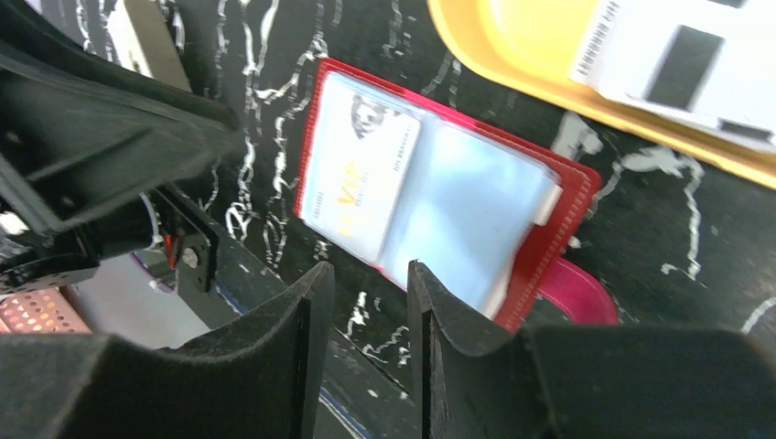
Operator: Left or right: which way must the jaws travel to line up with the card holder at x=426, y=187?
Robot: Right.
Operator: Left or right: which way must the jaws travel to line up with the orange tray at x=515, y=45?
Robot: Right.
Operator: What advance is still needed to bring the fingertips level with the orange tray in inches?
Robot: 3.0 inches.
